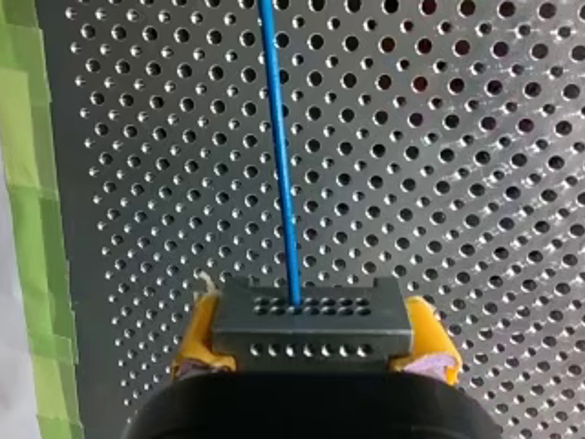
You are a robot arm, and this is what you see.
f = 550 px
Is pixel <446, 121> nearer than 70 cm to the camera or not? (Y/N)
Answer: Y
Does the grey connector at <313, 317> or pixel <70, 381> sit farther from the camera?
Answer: pixel <70, 381>
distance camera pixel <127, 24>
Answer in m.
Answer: 0.336 m
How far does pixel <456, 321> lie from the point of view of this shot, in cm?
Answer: 36.8 cm
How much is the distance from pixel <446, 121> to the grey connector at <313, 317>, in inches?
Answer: 9.4 in
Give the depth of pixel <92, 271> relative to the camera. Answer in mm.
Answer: 415 mm
